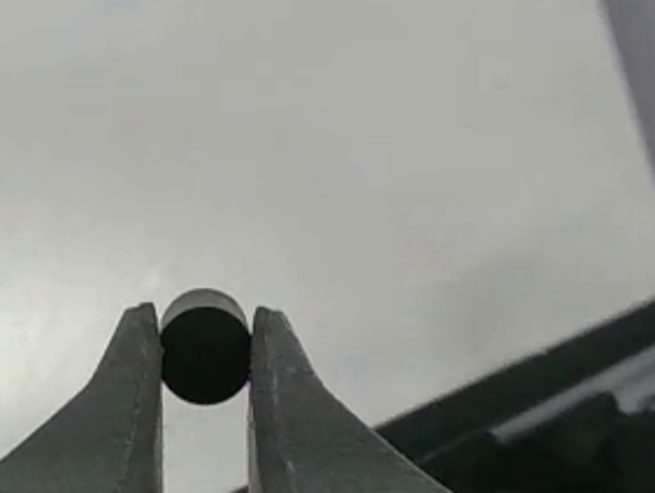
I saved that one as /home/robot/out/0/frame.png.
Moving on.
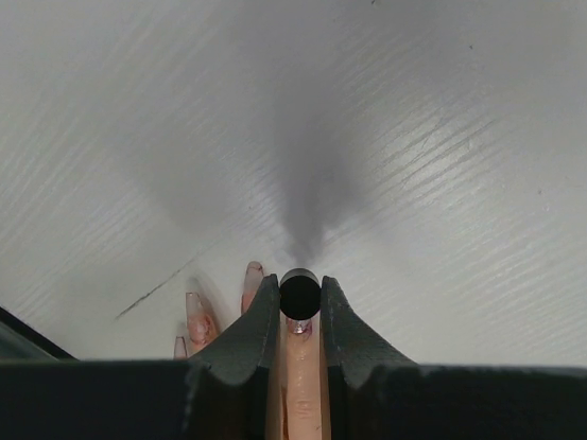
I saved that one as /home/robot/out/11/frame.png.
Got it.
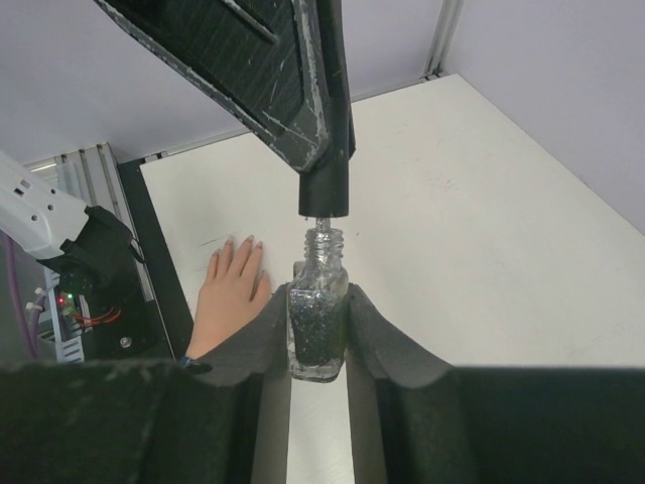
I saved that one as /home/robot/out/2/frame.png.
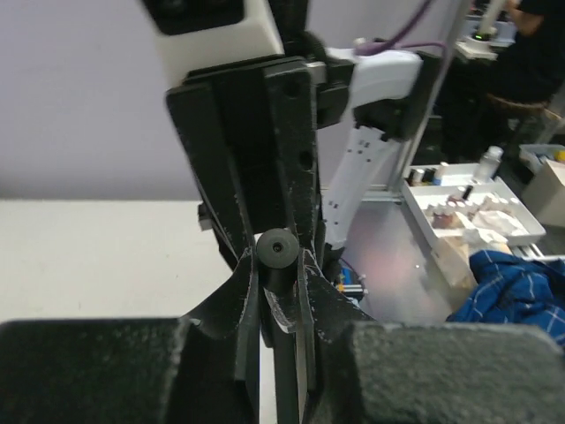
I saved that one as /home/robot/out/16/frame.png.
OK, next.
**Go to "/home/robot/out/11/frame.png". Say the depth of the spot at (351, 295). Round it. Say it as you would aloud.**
Seventeen centimetres

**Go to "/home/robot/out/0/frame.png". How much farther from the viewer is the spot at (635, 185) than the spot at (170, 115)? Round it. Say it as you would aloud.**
Twenty-six centimetres

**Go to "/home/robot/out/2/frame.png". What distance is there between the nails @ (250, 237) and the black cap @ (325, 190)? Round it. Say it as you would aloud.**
Forty-nine centimetres

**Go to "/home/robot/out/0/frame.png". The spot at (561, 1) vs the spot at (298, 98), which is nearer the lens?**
The spot at (298, 98)

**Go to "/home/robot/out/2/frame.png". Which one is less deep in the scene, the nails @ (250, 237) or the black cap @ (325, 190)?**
The black cap

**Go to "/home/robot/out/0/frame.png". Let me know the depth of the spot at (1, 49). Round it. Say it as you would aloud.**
Forty-seven centimetres

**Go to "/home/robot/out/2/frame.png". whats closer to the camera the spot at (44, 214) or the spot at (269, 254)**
The spot at (44, 214)

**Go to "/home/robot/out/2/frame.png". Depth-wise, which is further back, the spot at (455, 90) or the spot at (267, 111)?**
The spot at (455, 90)

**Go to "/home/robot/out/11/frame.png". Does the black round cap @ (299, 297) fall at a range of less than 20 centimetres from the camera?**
Yes

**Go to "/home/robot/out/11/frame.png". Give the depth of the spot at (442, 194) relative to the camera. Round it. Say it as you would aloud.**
Fifteen centimetres

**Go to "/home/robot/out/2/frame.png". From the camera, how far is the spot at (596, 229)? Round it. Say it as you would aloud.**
Sixty-five centimetres

